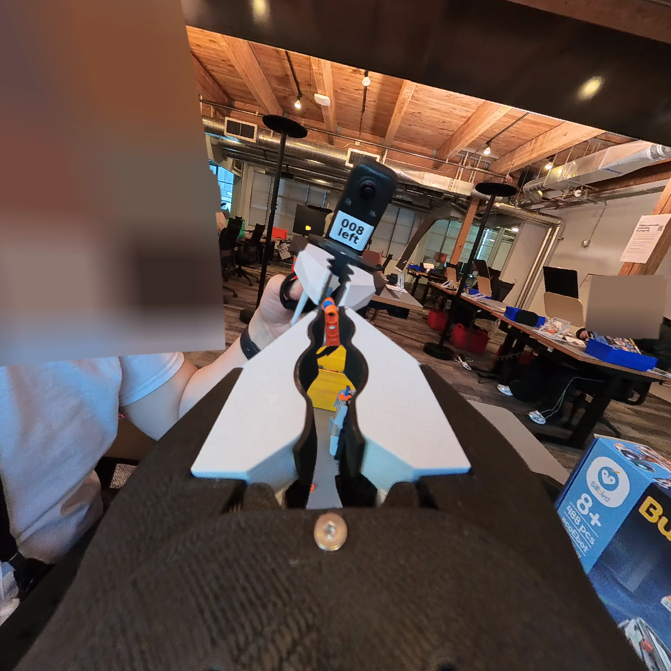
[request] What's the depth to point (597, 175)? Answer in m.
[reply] around 3.845 metres
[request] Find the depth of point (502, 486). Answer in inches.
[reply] around 2.4 inches
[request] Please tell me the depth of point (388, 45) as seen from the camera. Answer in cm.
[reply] around 221.9 centimetres
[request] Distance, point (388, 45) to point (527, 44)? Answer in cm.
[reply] around 104.9 centimetres
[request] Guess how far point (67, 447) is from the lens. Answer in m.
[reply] around 0.298 metres
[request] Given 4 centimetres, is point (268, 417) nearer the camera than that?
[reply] no
